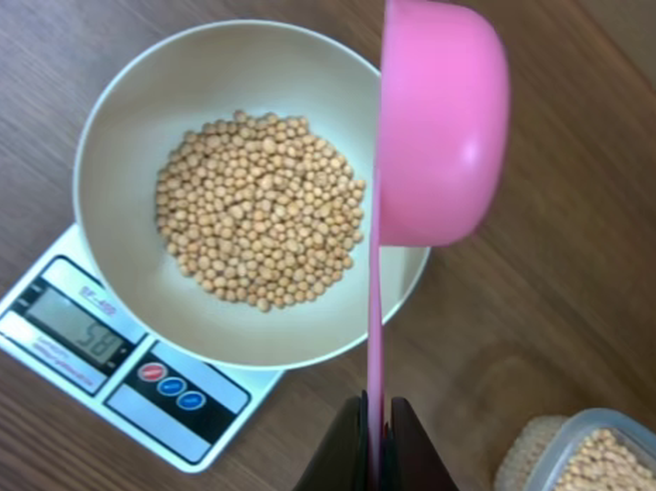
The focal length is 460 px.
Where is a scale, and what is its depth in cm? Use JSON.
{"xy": [179, 401], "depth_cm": 27.3}
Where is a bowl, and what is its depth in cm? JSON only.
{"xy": [261, 68], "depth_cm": 24.0}
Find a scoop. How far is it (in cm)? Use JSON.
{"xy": [445, 83], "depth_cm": 10.5}
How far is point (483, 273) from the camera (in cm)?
35.9
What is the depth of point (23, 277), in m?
0.270
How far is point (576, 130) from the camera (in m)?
0.396
